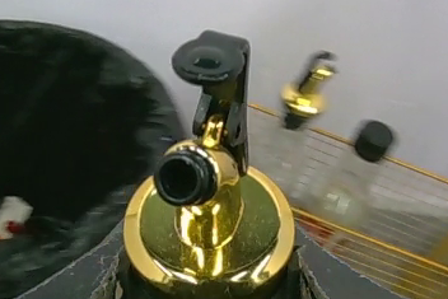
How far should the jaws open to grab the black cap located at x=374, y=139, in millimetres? 29 mm.
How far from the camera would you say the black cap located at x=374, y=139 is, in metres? 0.399 m.
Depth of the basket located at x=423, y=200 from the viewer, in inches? 29.7 in.
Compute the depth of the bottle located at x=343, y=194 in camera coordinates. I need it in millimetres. 451 mm.
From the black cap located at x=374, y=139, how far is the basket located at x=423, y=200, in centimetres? 41.0 cm.
